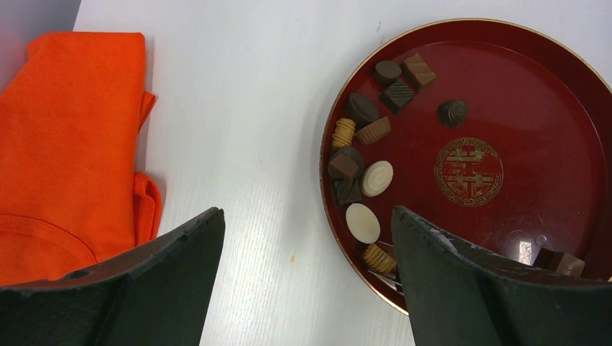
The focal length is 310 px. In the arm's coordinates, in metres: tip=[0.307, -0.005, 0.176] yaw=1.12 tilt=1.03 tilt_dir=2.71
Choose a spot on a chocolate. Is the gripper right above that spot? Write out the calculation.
Chocolate: pixel (396, 97)
Spot straight below the gripper: (312, 217)
Error right in the picture ≈ 0.084 m
Error up in the picture ≈ 0.116 m
Picture right, in the arm's axes = (cos(yaw), sin(yaw)) = (cos(1.12), sin(1.12)) = (0.436, 0.900)
Picture up, in the arm's axes = (-sin(yaw), cos(yaw)) = (-0.900, 0.436)
Move = error right × picture right + error up × picture up = 0.084 × (0.436, 0.900) + 0.116 × (-0.900, 0.436) = (-0.068, 0.126) m
Target = tip + move = (0.307, -0.005) + (-0.068, 0.126) = (0.239, 0.121) m
Distance to move = √((-0.068)² + 0.126²) = 0.143 m
Lined up (within 0.02 m)? 0.143 ≥ 0.02, so no
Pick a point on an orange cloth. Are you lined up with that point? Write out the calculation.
Orange cloth: pixel (81, 205)
Spot straight below the gripper: (312, 217)
Error right in the picture ≈ -0.221 m
Error up in the picture ≈ 0.011 m
Picture right, in the arm's axes = (cos(yaw), sin(yaw)) = (cos(1.12), sin(1.12)) = (0.436, 0.900)
Picture up, in the arm's axes = (-sin(yaw), cos(yaw)) = (-0.900, 0.436)
Move = error right × picture right + error up × picture up = -0.221 × (0.436, 0.900) + 0.011 × (-0.900, 0.436) = (-0.106, -0.194) m
Target = tip + move = (0.307, -0.005) + (-0.106, -0.194) = (0.201, -0.199) m
Distance to move = √((-0.106)² + (-0.194)²) = 0.221 m
Lined up (within 0.02 m)? 0.221 ≥ 0.02, so no
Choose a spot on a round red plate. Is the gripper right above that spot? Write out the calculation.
Round red plate: pixel (523, 203)
Spot straight below the gripper: (312, 217)
Error right in the picture ≈ 0.211 m
Error up in the picture ≈ 0.012 m
Picture right, in the arm's axes = (cos(yaw), sin(yaw)) = (cos(1.12), sin(1.12)) = (0.436, 0.900)
Picture up, in the arm's axes = (-sin(yaw), cos(yaw)) = (-0.900, 0.436)
Move = error right × picture right + error up × picture up = 0.211 × (0.436, 0.900) + 0.012 × (-0.900, 0.436) = (0.081, 0.195) m
Target = tip + move = (0.307, -0.005) + (0.081, 0.195) = (0.388, 0.190) m
Distance to move = √(0.081² + 0.195²) = 0.211 m
Lined up (within 0.02 m)? 0.211 ≥ 0.02, so no
